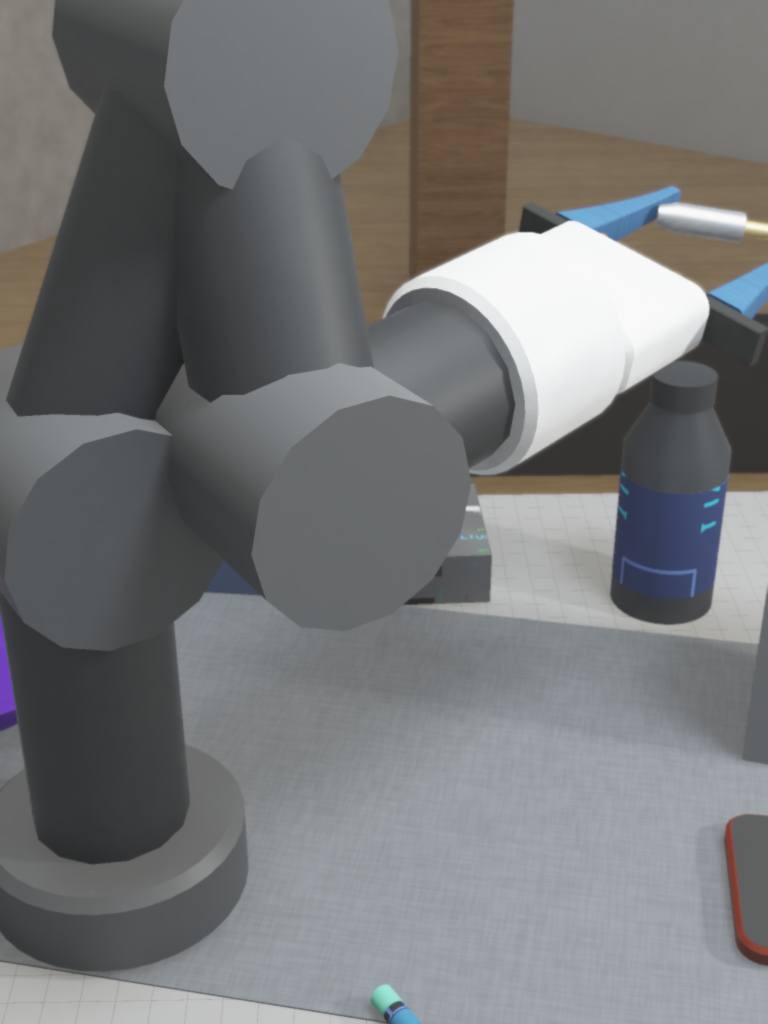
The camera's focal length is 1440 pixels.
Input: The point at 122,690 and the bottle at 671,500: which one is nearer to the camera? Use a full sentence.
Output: In the depth comparison of the point at 122,690 and the bottle at 671,500, the closer one is the point at 122,690.
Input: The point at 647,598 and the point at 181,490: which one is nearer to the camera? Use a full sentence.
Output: In the depth comparison of the point at 647,598 and the point at 181,490, the closer one is the point at 181,490.
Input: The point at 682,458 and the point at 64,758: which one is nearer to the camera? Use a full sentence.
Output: In the depth comparison of the point at 682,458 and the point at 64,758, the closer one is the point at 64,758.
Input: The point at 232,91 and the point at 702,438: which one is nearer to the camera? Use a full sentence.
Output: In the depth comparison of the point at 232,91 and the point at 702,438, the closer one is the point at 232,91.
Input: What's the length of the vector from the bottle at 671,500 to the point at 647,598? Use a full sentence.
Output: A string stretched from the bottle at 671,500 to the point at 647,598 would measure 0.056 meters.
